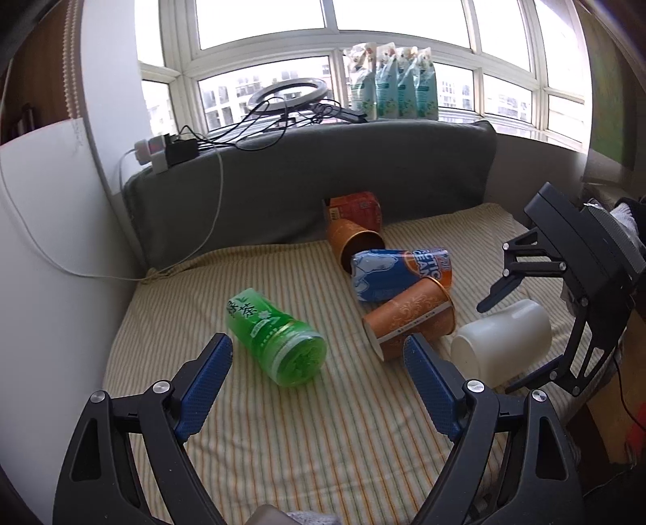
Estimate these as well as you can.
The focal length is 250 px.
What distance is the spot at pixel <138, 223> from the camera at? 40.7 cm
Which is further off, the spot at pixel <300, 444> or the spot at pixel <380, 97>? The spot at pixel <380, 97>
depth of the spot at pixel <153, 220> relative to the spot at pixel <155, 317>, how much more 7.4 cm
